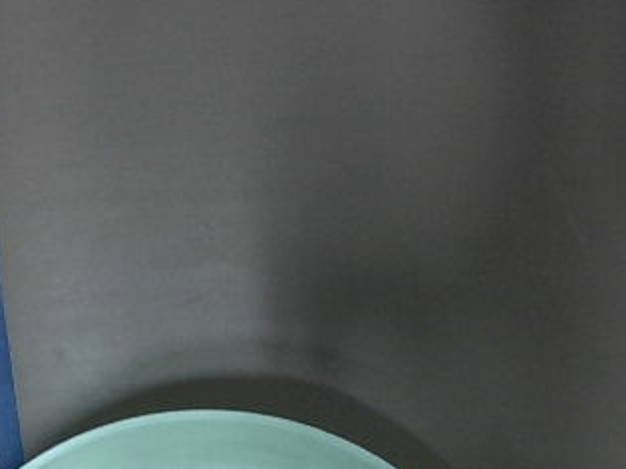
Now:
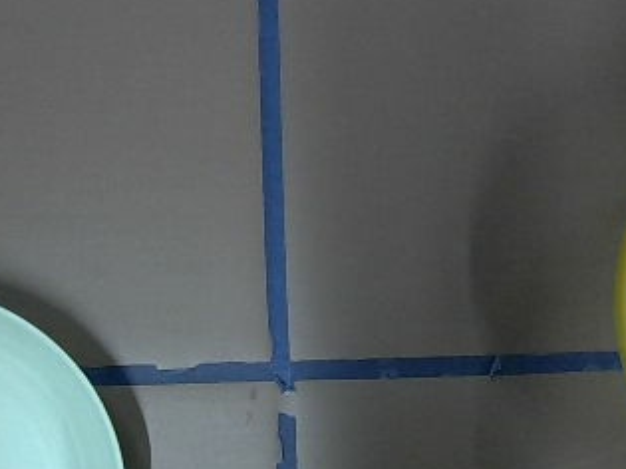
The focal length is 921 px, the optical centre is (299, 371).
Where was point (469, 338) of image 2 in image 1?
out of view
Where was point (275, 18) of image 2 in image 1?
out of view
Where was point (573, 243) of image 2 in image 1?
out of view
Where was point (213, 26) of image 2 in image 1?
out of view
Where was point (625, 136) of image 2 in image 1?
out of view
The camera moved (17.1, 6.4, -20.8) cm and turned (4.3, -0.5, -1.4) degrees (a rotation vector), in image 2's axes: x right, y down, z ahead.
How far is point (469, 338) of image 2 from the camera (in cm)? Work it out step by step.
In image 1: out of view, so can't triangulate
Estimated depth ≈ 45.9 cm
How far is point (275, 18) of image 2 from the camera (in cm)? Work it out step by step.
In image 1: out of view, so can't triangulate
Estimated depth ≈ 44.3 cm
